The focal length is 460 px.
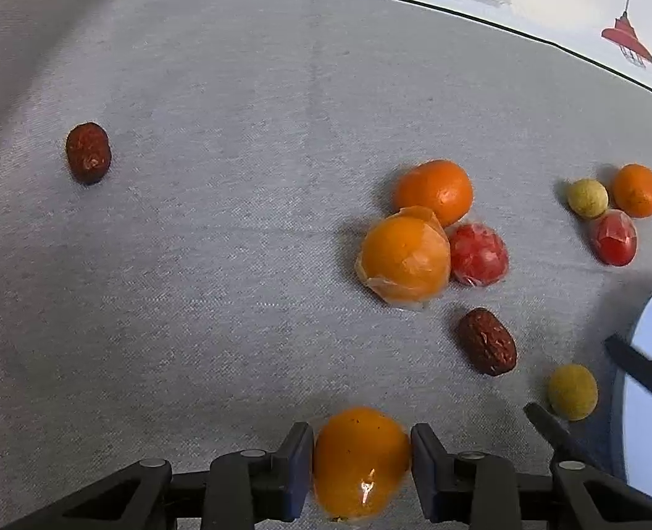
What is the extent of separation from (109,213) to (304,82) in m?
0.130

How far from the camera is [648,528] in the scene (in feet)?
0.175

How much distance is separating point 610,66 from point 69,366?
0.472m

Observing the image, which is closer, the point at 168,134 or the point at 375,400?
the point at 375,400

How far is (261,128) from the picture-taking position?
236 millimetres

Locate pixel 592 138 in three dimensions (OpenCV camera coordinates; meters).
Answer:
(0.196, -0.102, 0.295)

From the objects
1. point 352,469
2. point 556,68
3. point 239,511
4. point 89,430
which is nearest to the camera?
point 239,511

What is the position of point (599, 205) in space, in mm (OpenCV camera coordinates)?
(169, -42, 251)

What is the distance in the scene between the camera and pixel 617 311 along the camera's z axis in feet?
0.789

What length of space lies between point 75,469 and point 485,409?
18.8cm

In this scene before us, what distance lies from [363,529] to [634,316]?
8.26 inches

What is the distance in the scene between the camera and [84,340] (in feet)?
0.585

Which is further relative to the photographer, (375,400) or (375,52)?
(375,52)

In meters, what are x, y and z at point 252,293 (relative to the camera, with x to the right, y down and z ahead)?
(-0.033, 0.012, 0.201)

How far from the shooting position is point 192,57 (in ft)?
0.812

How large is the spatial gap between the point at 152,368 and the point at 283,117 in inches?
5.70

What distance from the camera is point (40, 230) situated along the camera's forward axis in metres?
0.192

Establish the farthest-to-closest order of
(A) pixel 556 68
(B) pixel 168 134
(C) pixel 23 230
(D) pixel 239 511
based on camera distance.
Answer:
(A) pixel 556 68 → (B) pixel 168 134 → (C) pixel 23 230 → (D) pixel 239 511

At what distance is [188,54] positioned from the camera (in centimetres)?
24.8

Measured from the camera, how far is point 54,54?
0.218m

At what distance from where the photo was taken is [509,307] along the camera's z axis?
8.90 inches

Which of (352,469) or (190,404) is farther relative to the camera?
(190,404)

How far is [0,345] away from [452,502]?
0.194 meters
